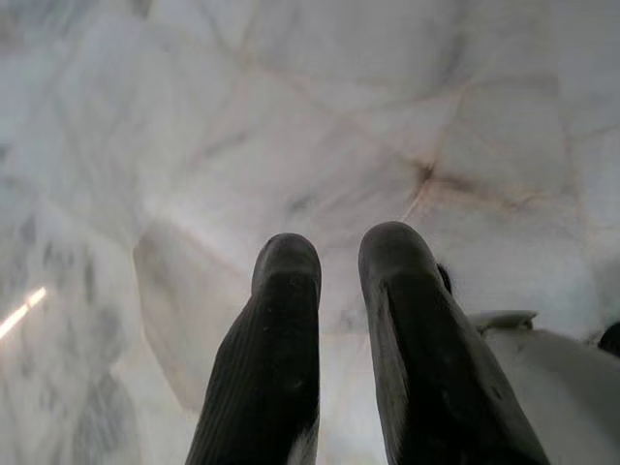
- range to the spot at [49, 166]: 79.6 centimetres
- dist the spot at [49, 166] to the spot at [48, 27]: 30.5 centimetres
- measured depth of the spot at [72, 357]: 73.1 centimetres
